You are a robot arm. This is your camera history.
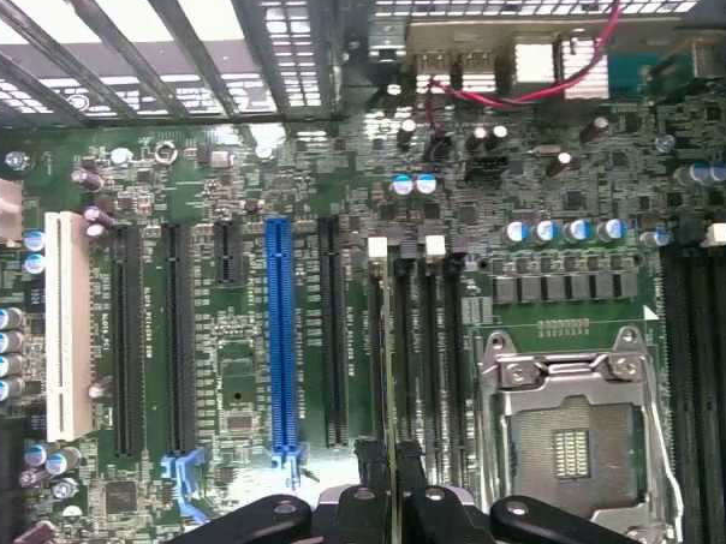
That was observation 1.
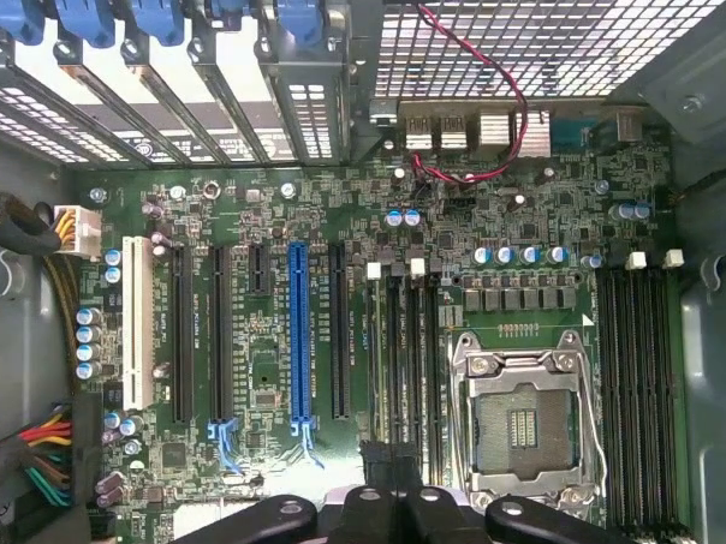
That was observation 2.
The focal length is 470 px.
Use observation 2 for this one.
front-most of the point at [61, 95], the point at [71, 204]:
the point at [61, 95]
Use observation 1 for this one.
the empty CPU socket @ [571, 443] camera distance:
19.0 centimeters
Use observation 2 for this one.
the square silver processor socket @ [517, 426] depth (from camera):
24.6 centimeters
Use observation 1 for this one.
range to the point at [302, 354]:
19.1 centimeters
